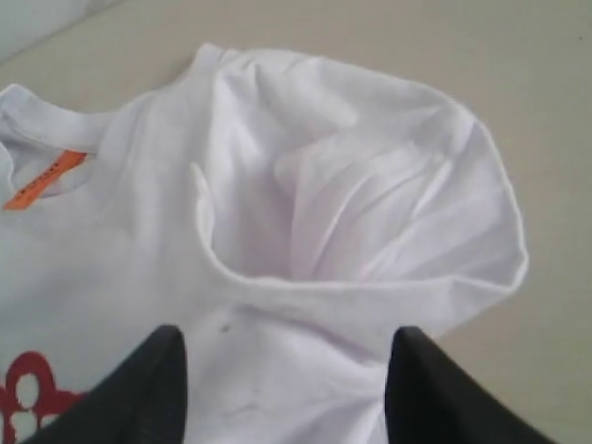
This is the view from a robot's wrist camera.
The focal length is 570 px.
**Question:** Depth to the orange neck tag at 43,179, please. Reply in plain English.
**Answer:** The camera sees the orange neck tag at 43,179 at a depth of 32.3 centimetres.

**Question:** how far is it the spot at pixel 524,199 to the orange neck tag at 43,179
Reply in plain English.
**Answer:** The direct distance between the spot at pixel 524,199 and the orange neck tag at 43,179 works out to 25.5 centimetres.

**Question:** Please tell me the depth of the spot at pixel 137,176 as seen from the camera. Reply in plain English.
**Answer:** From where the picture was taken, the spot at pixel 137,176 is about 29.4 centimetres away.

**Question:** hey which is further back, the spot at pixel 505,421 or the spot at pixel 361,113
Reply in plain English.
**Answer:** From the camera's viewpoint, the farther of the spot at pixel 505,421 and the spot at pixel 361,113 is the spot at pixel 361,113.

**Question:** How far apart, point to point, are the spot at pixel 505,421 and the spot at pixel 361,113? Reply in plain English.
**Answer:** Between the spot at pixel 505,421 and the spot at pixel 361,113, the distance is 15.6 centimetres.

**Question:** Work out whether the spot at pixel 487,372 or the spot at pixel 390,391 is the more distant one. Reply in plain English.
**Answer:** Between the spot at pixel 487,372 and the spot at pixel 390,391, the object deeper in the scene is the spot at pixel 487,372.

